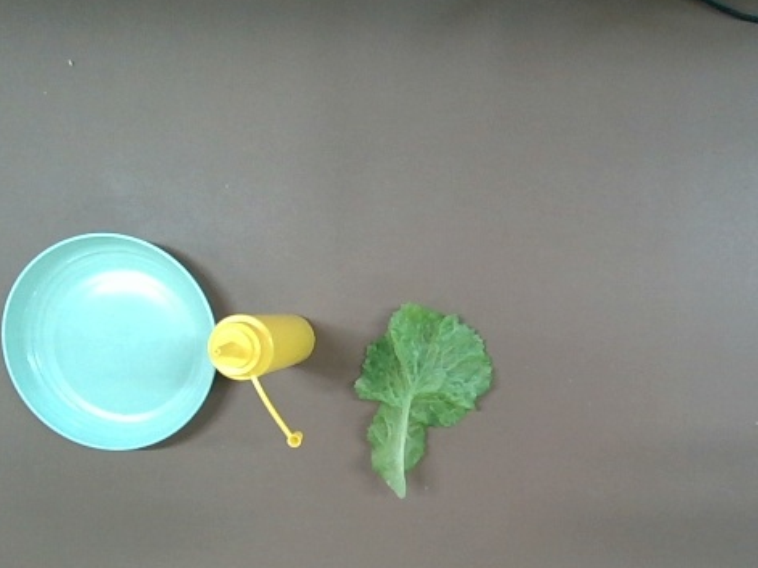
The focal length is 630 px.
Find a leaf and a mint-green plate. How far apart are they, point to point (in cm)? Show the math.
Leaf: at (428, 366), depth: about 57.1 cm
Mint-green plate: at (107, 319), depth: about 57.9 cm
Difference in the image plane: about 30.5 cm
Depth difference = 57.9 - 57.1 = 0.8 cm
Total distance = sqrt(difference in the image plane^2 + depth difference^2) = sqrt(30.5^2 + 0.8^2) = 30.5 cm
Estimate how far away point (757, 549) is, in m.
0.604
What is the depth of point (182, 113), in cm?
56.3
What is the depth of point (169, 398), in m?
0.583
